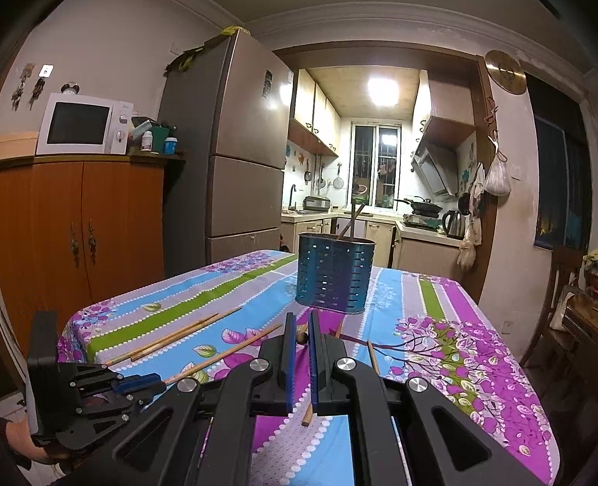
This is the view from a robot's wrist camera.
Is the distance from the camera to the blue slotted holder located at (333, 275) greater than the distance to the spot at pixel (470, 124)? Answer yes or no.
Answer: No
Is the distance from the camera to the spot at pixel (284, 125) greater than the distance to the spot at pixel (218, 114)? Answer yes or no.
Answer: Yes
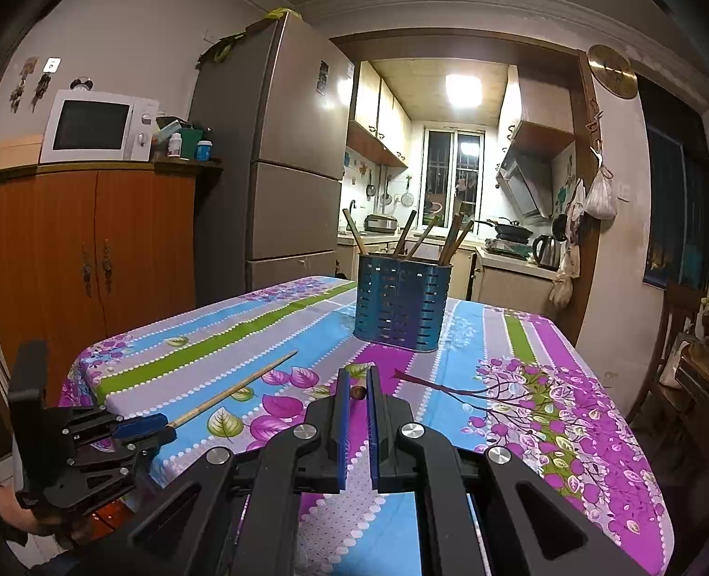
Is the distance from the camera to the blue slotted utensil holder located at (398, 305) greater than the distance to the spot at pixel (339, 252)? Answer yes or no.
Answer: No
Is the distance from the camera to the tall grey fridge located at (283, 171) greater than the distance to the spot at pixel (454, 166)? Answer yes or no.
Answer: No
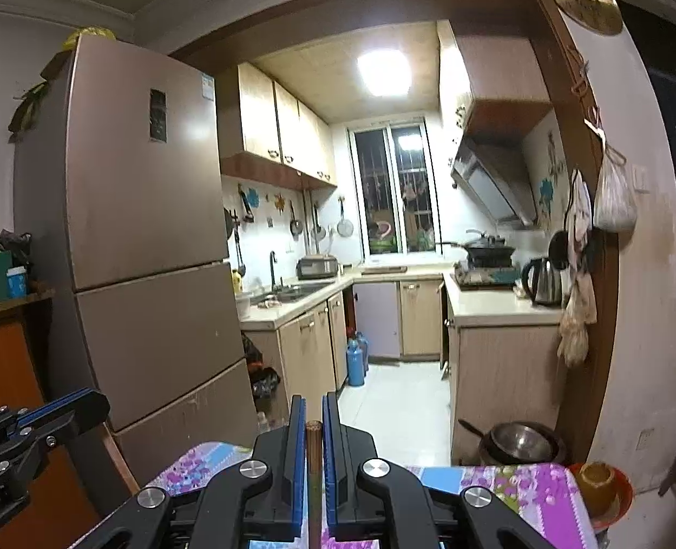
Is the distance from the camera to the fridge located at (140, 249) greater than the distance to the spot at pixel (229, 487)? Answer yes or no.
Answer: Yes
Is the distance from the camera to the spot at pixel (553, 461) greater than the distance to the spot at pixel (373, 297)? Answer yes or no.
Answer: No
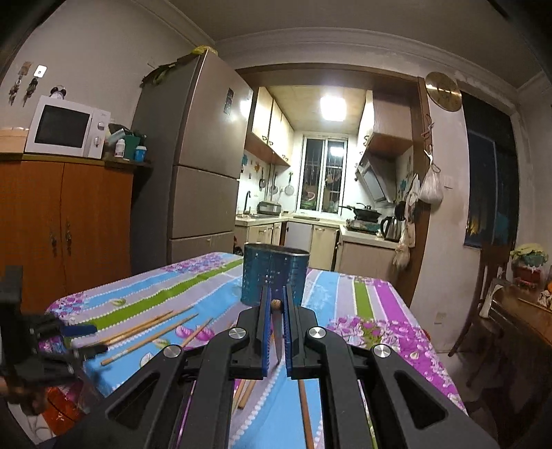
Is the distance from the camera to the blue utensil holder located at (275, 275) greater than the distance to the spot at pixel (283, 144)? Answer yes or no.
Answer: No
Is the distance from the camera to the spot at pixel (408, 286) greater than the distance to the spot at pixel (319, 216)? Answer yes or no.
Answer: No
